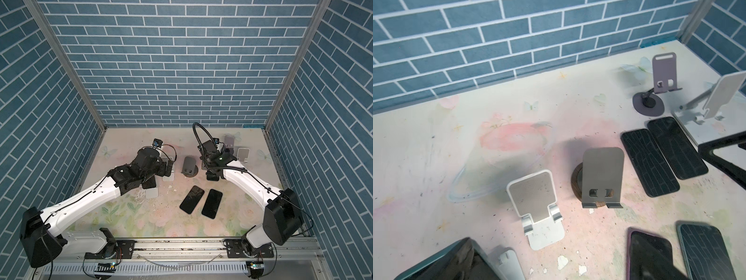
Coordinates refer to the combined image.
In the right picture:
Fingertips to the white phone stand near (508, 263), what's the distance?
22.6 cm
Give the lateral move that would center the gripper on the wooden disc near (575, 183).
right: 4.9 cm
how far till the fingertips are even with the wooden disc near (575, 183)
19.6 cm
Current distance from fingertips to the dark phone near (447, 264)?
5.3 cm
